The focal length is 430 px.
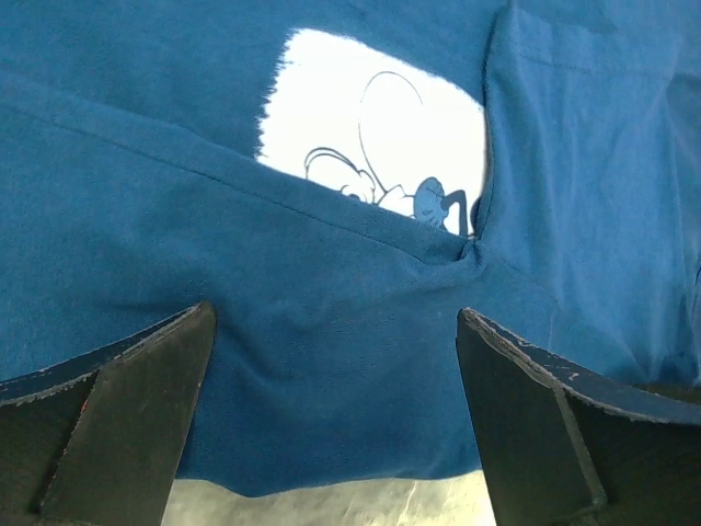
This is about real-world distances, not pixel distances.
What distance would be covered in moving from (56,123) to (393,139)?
0.414 feet

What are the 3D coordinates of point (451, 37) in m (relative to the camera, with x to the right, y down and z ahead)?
(0.050, -0.110, 0.206)

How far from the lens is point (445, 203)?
0.205 meters

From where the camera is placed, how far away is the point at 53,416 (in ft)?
0.233

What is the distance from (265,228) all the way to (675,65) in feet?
1.067

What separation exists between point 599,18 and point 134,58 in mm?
270

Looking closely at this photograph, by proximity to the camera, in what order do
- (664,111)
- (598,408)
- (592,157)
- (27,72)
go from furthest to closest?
(664,111) > (592,157) > (27,72) > (598,408)

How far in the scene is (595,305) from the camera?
10.35 inches

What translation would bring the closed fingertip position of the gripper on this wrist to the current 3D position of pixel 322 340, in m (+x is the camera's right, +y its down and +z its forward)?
(-0.005, 0.013, 0.027)

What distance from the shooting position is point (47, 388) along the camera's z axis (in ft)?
0.250

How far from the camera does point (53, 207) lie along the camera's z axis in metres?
0.133

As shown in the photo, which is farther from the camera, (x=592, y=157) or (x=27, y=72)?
(x=592, y=157)

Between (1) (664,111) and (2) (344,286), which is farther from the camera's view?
(1) (664,111)

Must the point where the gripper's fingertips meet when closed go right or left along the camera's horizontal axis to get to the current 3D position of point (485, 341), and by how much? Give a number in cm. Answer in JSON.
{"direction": "right", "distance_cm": 4.3}

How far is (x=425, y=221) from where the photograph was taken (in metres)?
0.199

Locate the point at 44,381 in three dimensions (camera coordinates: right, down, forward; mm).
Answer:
(-58, 22, 80)

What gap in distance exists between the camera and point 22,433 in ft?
0.212

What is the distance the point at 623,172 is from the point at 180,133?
27.5cm

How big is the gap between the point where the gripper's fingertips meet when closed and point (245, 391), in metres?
0.046

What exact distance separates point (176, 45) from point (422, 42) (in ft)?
0.359

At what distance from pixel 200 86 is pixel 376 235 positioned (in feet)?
0.294

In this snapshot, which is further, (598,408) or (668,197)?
(668,197)

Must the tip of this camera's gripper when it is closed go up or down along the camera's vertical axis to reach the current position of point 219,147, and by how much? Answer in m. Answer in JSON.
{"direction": "up", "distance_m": 0.060}

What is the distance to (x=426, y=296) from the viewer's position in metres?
0.199

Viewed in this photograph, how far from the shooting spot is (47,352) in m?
0.131

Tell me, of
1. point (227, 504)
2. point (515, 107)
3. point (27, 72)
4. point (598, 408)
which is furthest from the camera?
point (515, 107)

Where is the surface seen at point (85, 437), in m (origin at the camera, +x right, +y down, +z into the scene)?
(-0.049, 0.032, 0.079)
